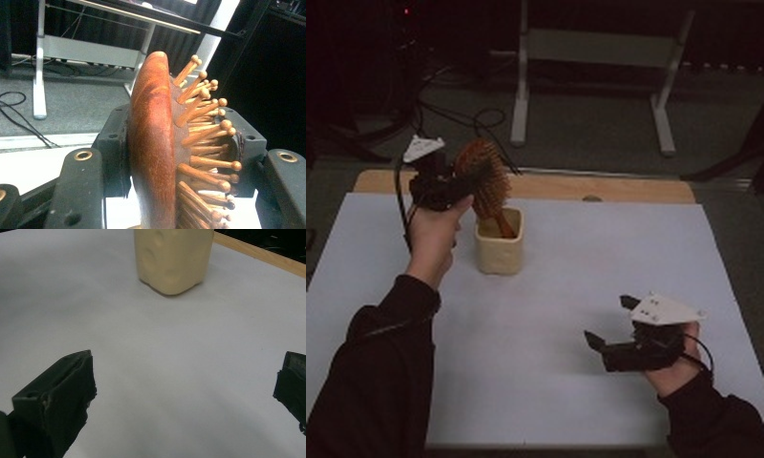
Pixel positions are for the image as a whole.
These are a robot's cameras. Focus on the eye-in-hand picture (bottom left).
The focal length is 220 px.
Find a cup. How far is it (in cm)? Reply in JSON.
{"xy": [175, 259], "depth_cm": 26.0}
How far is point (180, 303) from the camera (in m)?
0.297
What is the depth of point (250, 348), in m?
0.246
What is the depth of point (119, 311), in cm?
28.3
